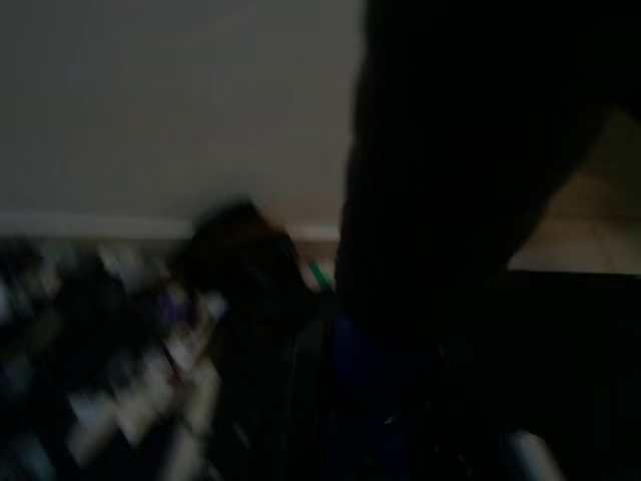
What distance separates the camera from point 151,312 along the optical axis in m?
0.517

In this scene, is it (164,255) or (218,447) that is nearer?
(218,447)

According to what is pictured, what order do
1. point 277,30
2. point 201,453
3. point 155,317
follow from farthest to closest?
point 155,317, point 201,453, point 277,30

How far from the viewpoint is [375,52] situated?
43 mm

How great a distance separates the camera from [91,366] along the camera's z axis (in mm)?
488

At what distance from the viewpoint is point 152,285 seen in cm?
54.9

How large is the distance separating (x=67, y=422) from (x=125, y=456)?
85 millimetres

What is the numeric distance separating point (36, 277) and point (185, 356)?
0.276 meters

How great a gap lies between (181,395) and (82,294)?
22.3cm

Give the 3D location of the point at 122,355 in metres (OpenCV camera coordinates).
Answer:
(-0.249, 0.135, 0.493)

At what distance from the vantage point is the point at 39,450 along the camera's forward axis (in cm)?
43.6

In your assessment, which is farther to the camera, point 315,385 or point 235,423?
point 235,423

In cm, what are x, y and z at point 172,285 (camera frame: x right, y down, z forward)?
(-20.0, 5.3, 53.0)

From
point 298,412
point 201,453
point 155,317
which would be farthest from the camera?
point 155,317

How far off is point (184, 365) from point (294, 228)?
214 millimetres

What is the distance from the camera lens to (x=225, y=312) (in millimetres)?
500

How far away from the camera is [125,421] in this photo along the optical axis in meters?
0.447

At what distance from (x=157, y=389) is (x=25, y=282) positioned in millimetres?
278

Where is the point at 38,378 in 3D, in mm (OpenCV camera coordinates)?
(-346, 160, 483)

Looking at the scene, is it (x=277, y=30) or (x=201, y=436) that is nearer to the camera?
(x=277, y=30)

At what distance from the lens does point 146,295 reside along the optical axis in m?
0.539

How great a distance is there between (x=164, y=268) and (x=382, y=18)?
0.554m

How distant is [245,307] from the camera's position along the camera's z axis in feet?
1.626
